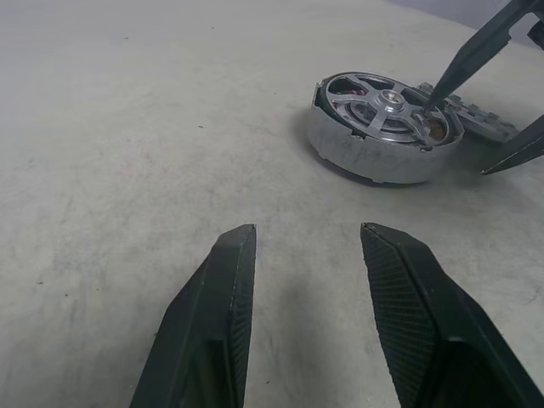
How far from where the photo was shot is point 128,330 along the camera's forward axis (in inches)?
4.37

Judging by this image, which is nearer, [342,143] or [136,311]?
[136,311]

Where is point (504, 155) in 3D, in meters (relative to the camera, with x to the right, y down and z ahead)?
(0.129, -0.028, 0.186)

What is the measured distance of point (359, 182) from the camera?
191 mm

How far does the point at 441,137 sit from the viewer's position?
18.6 cm

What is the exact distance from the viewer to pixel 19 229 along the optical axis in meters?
0.133

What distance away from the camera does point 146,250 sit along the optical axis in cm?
13.6

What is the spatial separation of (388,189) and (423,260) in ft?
0.399

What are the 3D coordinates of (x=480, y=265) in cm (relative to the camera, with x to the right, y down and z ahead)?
(9.7, 2.8, 15.5)

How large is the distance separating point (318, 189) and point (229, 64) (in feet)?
0.514

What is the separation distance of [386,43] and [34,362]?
43.3 cm

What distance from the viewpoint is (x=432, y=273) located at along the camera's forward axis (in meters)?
0.069

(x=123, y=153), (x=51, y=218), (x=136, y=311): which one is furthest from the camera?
(x=123, y=153)

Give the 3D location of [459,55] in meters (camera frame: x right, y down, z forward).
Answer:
(0.107, -0.086, 0.189)

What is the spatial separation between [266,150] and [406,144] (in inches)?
3.04

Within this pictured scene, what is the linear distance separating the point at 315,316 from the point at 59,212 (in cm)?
11.5

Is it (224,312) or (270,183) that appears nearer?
(224,312)

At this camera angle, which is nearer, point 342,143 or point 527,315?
point 527,315

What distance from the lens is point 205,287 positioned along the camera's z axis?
69mm

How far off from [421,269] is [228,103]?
190 millimetres

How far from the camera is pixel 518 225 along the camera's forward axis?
0.178 meters

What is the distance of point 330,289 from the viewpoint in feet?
0.438

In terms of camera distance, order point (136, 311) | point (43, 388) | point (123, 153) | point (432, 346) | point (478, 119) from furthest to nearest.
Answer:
point (478, 119), point (123, 153), point (136, 311), point (43, 388), point (432, 346)
